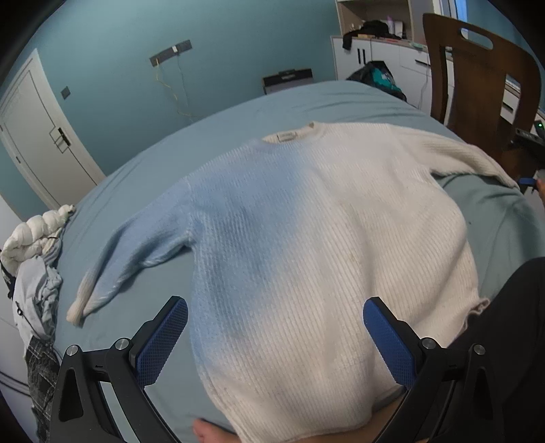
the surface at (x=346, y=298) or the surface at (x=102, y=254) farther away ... The surface at (x=102, y=254).
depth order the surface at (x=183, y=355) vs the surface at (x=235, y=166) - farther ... The surface at (x=235, y=166).
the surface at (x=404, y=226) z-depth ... 29.7 cm.
